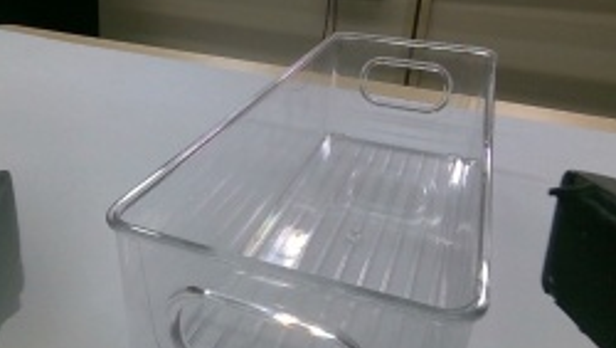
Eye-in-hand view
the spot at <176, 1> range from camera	1.66 m
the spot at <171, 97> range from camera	0.43 m
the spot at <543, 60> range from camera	1.48 m
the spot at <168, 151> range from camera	0.34 m
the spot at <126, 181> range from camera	0.31 m
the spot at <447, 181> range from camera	0.33 m
